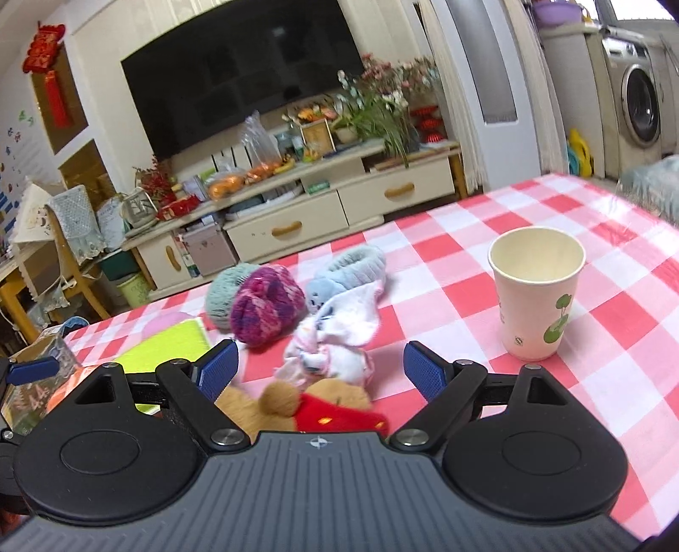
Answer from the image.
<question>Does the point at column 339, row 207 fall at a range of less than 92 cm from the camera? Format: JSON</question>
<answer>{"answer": false}</answer>
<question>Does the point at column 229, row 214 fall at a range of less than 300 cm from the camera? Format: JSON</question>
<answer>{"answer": true}</answer>
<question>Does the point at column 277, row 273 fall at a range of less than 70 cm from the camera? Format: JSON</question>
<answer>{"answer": true}</answer>
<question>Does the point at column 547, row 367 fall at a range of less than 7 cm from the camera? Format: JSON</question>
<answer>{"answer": false}</answer>
